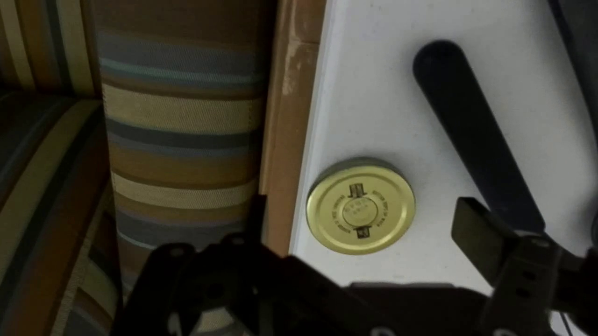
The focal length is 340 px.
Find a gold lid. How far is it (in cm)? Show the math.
Location: (360, 209)
Endpoints: (306, 210), (414, 210)
Size in the image = 414 − 306 = 108 px
Real size ≈ 6.6 cm
Depth = focal length × real size / size in the image = 340 × 6.6 / 108 = 20.8 cm
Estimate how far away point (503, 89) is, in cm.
18.5
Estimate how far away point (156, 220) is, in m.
0.279
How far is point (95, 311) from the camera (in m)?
0.297
